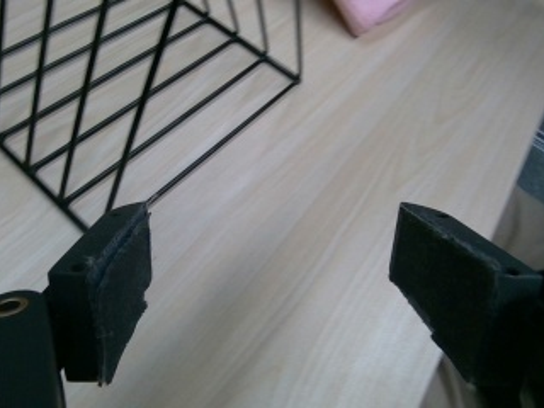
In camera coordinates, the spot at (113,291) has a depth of 7 cm.
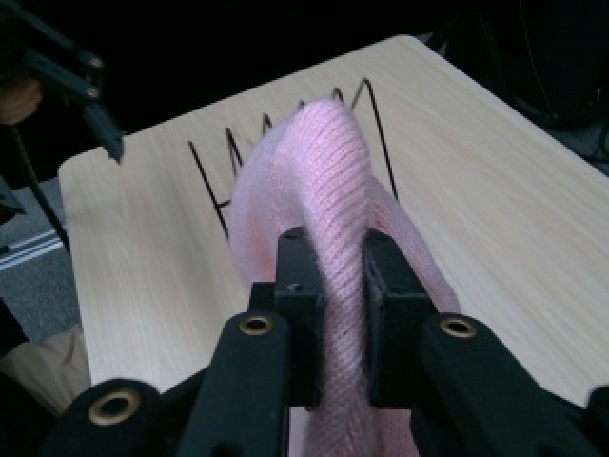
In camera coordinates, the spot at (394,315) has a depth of 7 cm.
